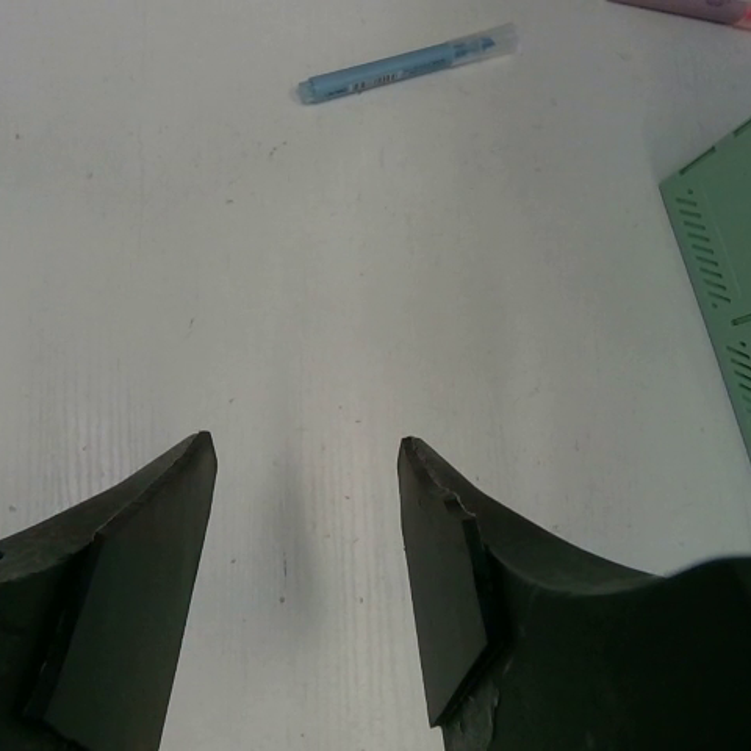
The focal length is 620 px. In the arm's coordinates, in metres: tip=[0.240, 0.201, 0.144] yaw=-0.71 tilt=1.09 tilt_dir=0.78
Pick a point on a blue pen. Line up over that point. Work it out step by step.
Blue pen: at (495, 43)
Spot straight below the gripper: (272, 475)
Error right in the picture ≈ 0.110 m
Error up in the picture ≈ 0.226 m
Picture right, in the arm's axes = (cos(yaw), sin(yaw)) = (cos(-0.71), sin(-0.71)) = (0.758, -0.652)
Picture up, in the arm's axes = (-sin(yaw), cos(yaw)) = (0.652, 0.758)
Move = error right * picture right + error up * picture up = 0.110 * (0.758, -0.652) + 0.226 * (0.652, 0.758) = (0.231, 0.100) m
Goal = tip + move = (0.240, 0.201) + (0.231, 0.100) = (0.471, 0.301) m
Length of the move = sqrt(0.231^2 + 0.100^2) = 0.252 m
Lined up to begin with (within 0.02 m)? 0.252 >= 0.02, so no
